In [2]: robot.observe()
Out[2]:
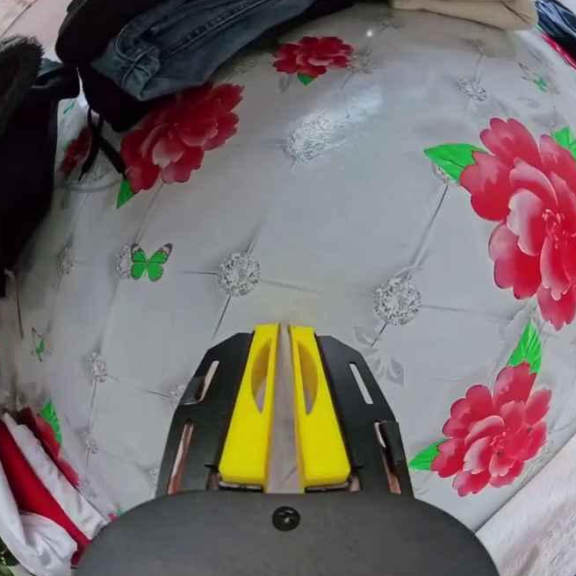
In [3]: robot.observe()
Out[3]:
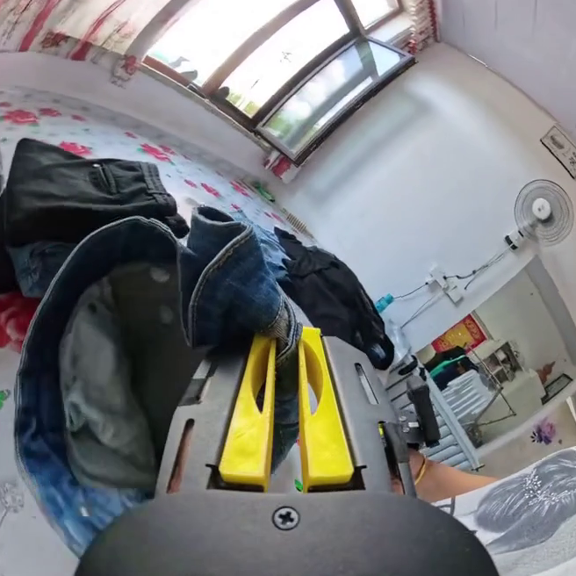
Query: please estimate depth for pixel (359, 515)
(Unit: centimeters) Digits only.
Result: 3.8
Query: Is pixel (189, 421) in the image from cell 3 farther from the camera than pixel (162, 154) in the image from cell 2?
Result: no
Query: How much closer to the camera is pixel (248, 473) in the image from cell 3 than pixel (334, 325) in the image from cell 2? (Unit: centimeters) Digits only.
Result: 11.5
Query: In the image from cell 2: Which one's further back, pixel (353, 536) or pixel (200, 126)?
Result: pixel (200, 126)
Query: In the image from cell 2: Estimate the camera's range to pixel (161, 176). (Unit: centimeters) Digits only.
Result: 19.8
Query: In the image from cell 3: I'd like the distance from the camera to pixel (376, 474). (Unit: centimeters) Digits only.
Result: 5.2
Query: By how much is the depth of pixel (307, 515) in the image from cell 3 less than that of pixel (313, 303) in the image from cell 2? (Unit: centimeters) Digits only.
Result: 13.3
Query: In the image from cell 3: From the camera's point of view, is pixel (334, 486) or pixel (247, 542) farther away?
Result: pixel (334, 486)
